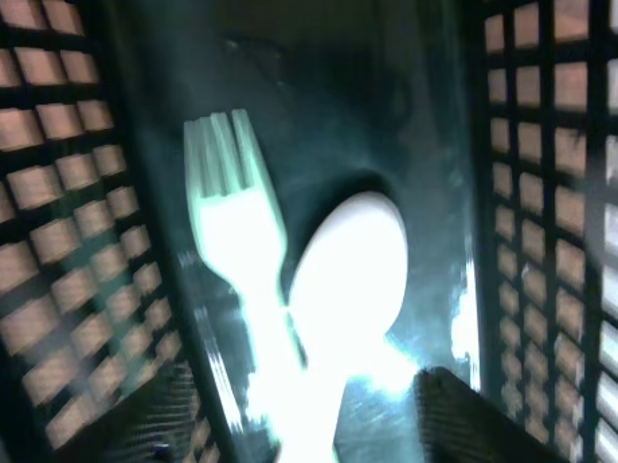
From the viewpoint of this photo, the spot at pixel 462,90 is thirteen centimetres away.
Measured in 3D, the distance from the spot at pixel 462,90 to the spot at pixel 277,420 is fourteen centimetres.
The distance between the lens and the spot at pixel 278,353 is sixteen centimetres.
